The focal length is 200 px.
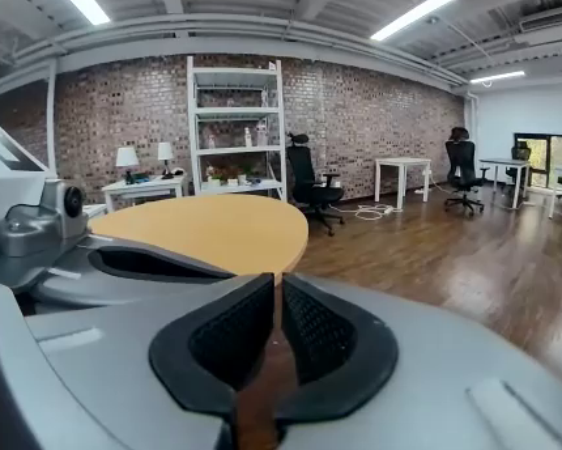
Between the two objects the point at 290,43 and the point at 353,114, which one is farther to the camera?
the point at 353,114

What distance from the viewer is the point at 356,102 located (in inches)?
105.67

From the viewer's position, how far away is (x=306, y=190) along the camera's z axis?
225.4cm

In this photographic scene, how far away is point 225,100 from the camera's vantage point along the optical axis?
7.123ft

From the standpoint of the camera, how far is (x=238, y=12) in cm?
163.8

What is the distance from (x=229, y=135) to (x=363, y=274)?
222.4 cm

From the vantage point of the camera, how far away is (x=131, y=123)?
1.930 metres

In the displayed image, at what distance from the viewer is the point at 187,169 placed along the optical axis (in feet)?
7.755

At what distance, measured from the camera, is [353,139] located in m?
2.890

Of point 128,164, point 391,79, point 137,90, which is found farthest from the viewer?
point 391,79

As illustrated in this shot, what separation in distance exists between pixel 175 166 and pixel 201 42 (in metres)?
1.749

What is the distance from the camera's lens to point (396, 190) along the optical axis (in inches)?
137.53

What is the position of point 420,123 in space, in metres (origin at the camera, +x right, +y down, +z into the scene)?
(2.936, -1.936, 3.213)

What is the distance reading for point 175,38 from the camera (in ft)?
5.371

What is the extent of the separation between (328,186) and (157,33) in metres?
3.164

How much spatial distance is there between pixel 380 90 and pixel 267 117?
221.8 cm

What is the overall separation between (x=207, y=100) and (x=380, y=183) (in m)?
3.203

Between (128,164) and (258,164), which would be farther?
(258,164)

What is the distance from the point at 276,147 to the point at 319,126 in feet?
3.700

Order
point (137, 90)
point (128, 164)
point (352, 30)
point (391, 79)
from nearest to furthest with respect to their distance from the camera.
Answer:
point (128, 164), point (137, 90), point (352, 30), point (391, 79)

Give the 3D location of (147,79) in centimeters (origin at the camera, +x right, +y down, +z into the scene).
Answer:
(-177.4, -179.6, 176.9)

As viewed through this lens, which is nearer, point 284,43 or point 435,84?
point 284,43

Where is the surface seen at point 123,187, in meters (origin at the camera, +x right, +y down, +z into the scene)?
(-1.508, -0.284, 1.553)
